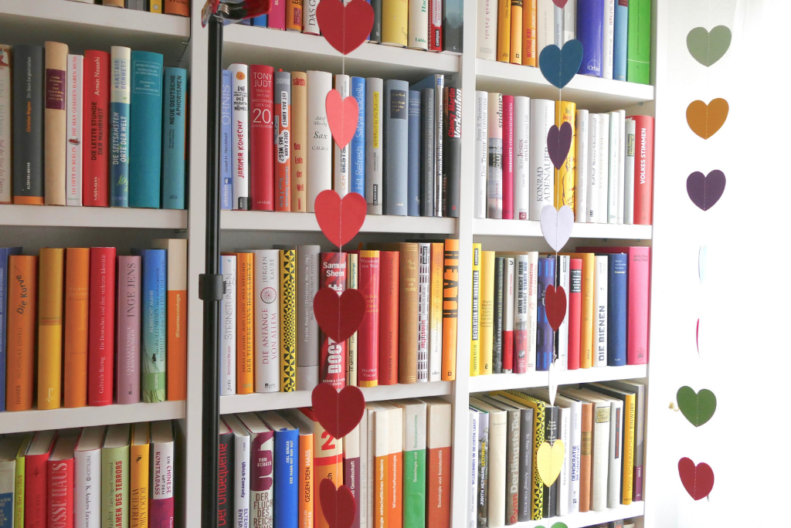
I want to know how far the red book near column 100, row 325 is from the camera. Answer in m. The red book near column 100, row 325 sits about 0.997 m away.
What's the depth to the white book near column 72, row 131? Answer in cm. Around 98.0 cm.
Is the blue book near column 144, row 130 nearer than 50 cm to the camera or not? nope
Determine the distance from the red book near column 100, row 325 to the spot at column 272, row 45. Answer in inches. ~18.2 in
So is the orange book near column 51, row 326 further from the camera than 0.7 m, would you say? yep
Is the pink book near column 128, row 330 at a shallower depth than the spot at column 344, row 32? nope
